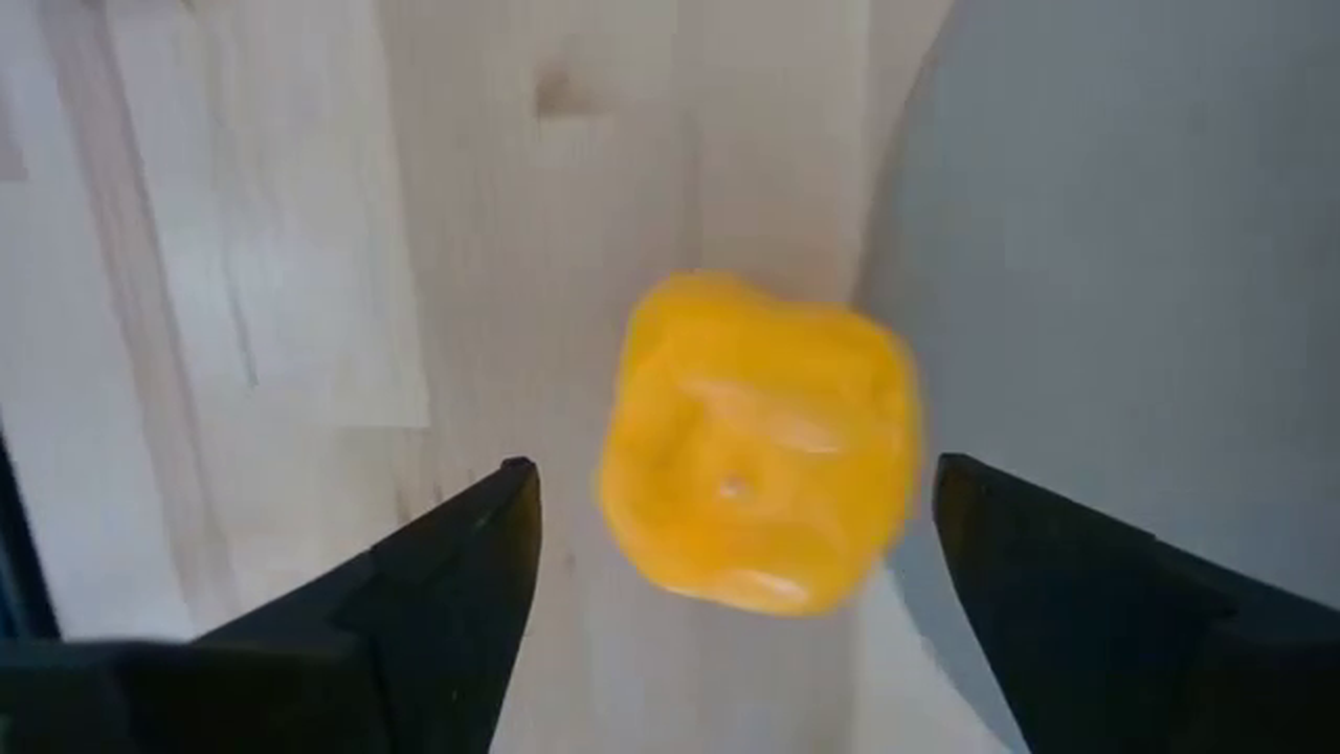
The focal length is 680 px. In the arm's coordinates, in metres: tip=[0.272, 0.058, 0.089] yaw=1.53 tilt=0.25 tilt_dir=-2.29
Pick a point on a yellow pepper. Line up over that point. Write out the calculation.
Yellow pepper: at (761, 459)
Going straight down, the gripper lands at: (746, 442)
Error right in the picture ≈ 0.003 m
Error up in the picture ≈ -0.004 m
Picture right, in the arm's axes = (cos(yaw), sin(yaw)) = (cos(1.53), sin(1.53)) = (0.041, 0.999)
Picture up, in the arm's axes = (-sin(yaw), cos(yaw)) = (-0.999, 0.041)
Move = error right × picture right + error up × picture up = 0.003 × (0.041, 0.999) + (-0.004) × (-0.999, 0.041) = (0.004, 0.003) m
Goal = tip + move = (0.272, 0.058) + (0.004, 0.003) = (0.276, 0.061) m
Distance to move = √(0.004² + 0.003²) = 0.005 m
Lined up already (within 0.02 m)? 0.005 < 0.02, so yes
